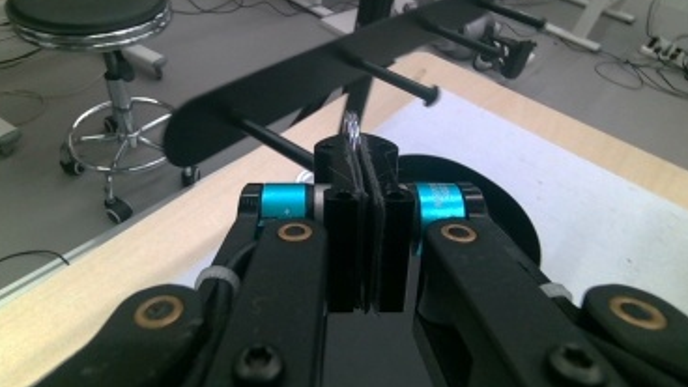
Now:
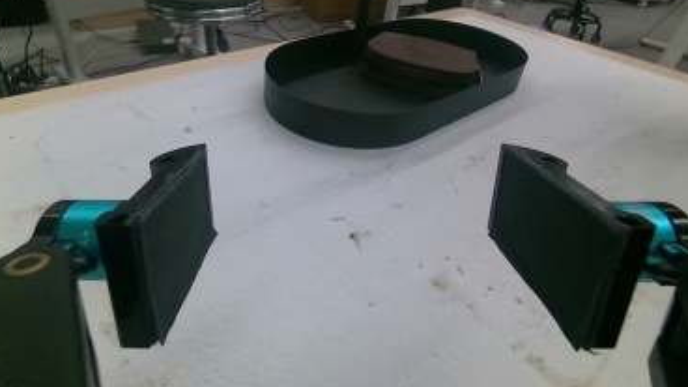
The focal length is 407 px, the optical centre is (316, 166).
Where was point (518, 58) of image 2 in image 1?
[526, 232]
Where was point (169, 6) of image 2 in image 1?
[46, 31]
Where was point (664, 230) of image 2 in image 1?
on the gripper
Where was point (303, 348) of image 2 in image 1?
out of view
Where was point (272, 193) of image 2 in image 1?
out of view
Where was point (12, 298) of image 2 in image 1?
on the gripper
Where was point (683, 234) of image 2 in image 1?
on the gripper
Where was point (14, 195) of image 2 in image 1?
out of view
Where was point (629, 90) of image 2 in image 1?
[640, 246]
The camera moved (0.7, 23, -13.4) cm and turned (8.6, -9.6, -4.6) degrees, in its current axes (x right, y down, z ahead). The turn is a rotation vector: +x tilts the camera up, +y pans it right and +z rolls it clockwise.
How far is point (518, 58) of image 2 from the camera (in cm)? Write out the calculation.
In image 1: (526, 232)
Lens distortion: small
Without the rotation = (526, 232) rotated by (-8.6, 9.6, 4.6) degrees = (624, 331)
Disparity in y = 331 − 58 = 273 px
Pixels from centre = 331 − 166 = 165 px
Depth = (focal length × move down − pixels from centre × move ahead) ÷ disparity = (407 × 23 − 165 × (-13.4)) ÷ 273 = (9361 − (-2211)) ÷ 273 = 11572 ÷ 273 = 42.4 cm
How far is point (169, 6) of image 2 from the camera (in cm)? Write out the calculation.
In image 1: (46, 31)
Lens distortion: small
Without the rotation = (46, 31) rotated by (-8.6, 9.6, 4.6) degrees = (151, 89)
Disparity in y = 89 − 6 = 83 px
Pixels from centre = 89 − 166 = -77 px
Depth = (focal length × move down − pixels from centre × move ahead) ÷ disparity = (407 × 23 − (-77) × (-13.4)) ÷ 83 = (9361 − 1031.8) ÷ 83 = 8329.2 ÷ 83 = 100.4 cm
